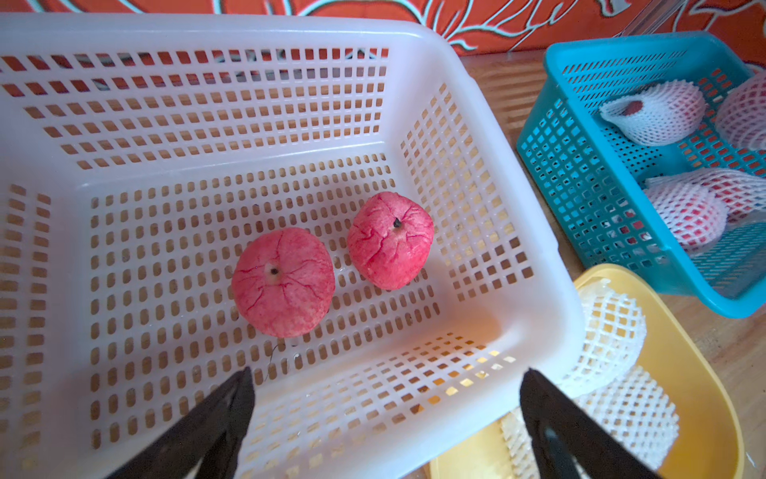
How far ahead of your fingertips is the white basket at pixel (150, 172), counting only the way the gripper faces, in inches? 6.4 inches
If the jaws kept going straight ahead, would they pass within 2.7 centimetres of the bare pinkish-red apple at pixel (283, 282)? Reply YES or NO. NO
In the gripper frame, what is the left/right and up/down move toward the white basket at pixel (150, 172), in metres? left 0.202 metres, up 0.027 metres
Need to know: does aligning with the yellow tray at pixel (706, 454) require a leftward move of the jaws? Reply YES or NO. NO
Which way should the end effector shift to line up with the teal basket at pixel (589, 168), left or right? right
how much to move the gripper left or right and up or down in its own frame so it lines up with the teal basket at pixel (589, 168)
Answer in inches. right 7.7 inches, up 0.8 inches
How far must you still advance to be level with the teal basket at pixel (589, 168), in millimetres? 197 millimetres
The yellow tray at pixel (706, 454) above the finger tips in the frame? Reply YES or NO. NO
